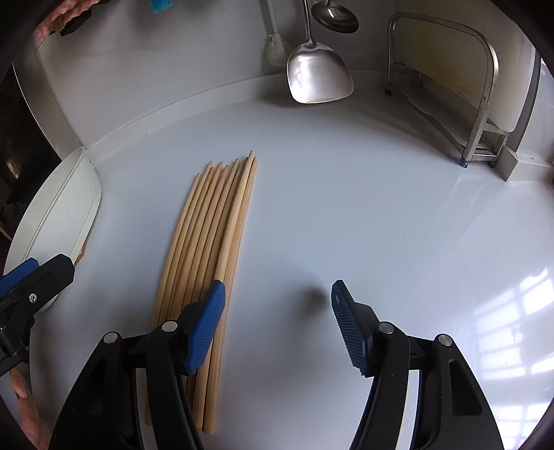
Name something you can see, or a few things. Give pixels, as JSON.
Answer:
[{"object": "metal rack", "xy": [481, 103]}]

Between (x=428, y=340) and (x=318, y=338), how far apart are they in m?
0.064

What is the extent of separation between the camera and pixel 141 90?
0.863ft

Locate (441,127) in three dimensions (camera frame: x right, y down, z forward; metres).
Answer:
(0.204, -0.136, 0.182)

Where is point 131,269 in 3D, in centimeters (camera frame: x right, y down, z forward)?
(-13.5, 3.1, 16.0)

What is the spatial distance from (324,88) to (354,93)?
0.307 feet

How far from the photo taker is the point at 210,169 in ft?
0.689

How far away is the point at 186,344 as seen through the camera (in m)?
0.071

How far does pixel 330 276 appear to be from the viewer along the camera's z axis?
133mm

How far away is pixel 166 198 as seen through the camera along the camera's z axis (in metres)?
0.203

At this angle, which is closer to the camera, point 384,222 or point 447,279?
point 447,279

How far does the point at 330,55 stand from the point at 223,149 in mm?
200

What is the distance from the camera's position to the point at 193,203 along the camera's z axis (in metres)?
0.184

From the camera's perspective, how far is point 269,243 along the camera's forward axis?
0.154m

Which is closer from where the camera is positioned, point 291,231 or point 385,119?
point 291,231

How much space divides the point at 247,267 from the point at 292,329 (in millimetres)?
53

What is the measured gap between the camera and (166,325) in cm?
7.4

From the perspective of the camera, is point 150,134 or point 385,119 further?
point 150,134
